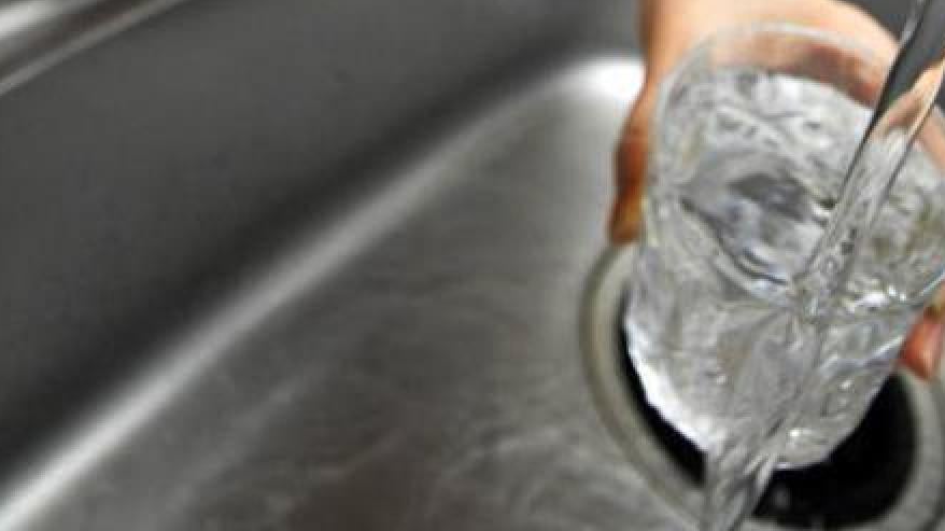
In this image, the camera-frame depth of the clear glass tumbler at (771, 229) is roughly 46.6 cm.
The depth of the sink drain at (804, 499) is 46.7 cm.
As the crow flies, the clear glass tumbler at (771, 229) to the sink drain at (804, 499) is 7.1 cm.
